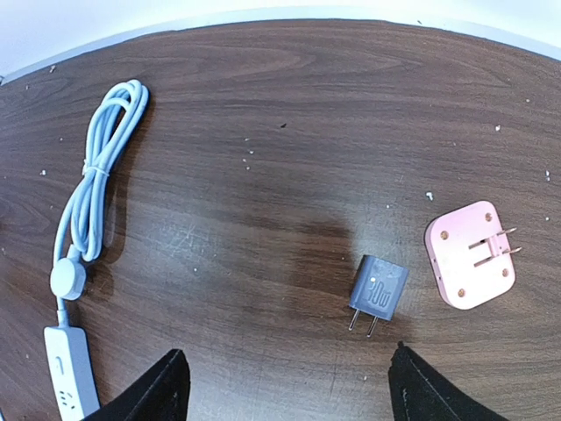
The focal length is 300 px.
Would turning the camera left reduce the error in centring the pink plug at <466, 241>?
no

Suppose the white power strip socket at <65, 342> got nudged directly away from the pink plug at <466, 241>. Would it move to the right or left in the image?
left

